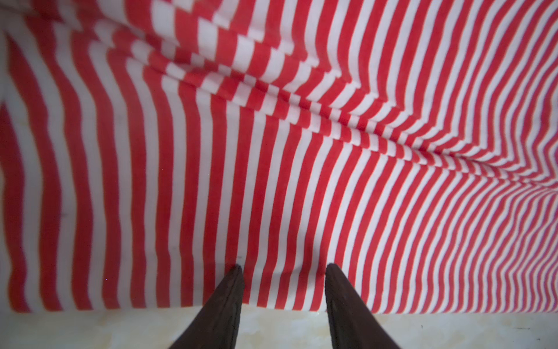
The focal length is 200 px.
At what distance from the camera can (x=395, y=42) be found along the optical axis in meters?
0.080

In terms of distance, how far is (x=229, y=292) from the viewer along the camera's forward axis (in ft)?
0.248

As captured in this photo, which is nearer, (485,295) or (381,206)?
(381,206)

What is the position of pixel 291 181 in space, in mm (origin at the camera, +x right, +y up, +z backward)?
(5, -5, -88)

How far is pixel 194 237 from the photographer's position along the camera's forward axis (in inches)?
3.38

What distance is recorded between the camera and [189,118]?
0.240 ft

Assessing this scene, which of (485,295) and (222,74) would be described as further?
(485,295)

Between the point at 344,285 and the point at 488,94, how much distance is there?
0.362 feet

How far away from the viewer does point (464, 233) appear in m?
0.119

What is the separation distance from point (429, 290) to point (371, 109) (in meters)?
0.115

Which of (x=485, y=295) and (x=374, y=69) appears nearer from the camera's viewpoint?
(x=374, y=69)

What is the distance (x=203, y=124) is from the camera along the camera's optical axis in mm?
75

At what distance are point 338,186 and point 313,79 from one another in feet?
0.154

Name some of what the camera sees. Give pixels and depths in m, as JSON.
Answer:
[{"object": "striped cloth", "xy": [271, 151], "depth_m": 0.083}]

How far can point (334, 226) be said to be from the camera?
0.099 m

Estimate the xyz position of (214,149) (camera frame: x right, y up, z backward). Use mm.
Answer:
(-26, 8, -78)

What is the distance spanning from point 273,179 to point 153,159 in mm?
48

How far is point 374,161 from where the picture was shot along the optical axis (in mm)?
94
